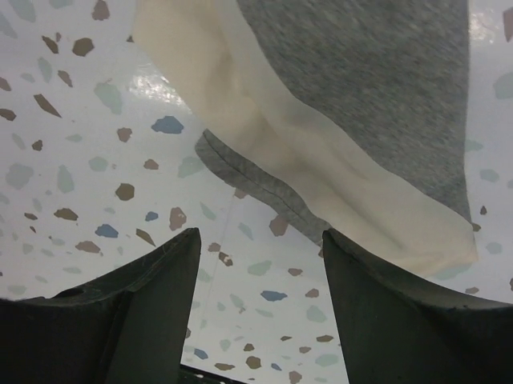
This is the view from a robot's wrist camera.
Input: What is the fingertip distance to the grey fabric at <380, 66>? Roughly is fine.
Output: 0.09 metres
